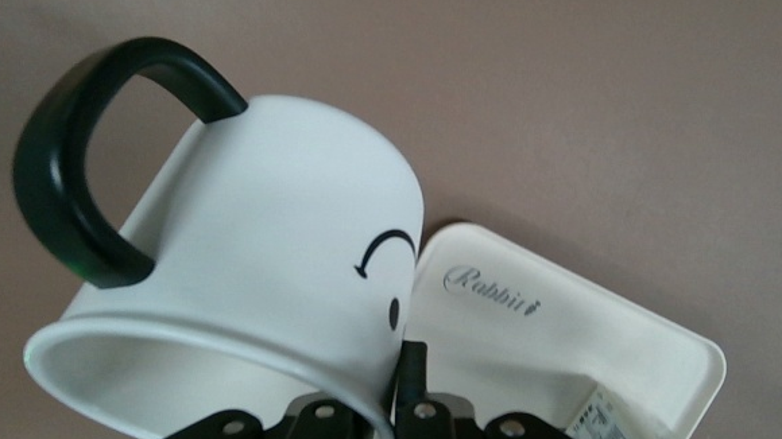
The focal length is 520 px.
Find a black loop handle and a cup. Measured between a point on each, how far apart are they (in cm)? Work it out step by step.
Black loop handle: at (61, 213), depth ≈ 9.8 cm
Cup: at (250, 287), depth ≈ 12.0 cm
Difference across the image ≈ 3.4 cm
Depth difference = 12.0 - 9.8 = 2.2 cm
Total distance = √(difference across the image² + depth difference²) = √(3.4² + 2.2²) = 4.0 cm
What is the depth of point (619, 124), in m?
0.435
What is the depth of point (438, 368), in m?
0.449
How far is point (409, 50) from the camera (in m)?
0.406
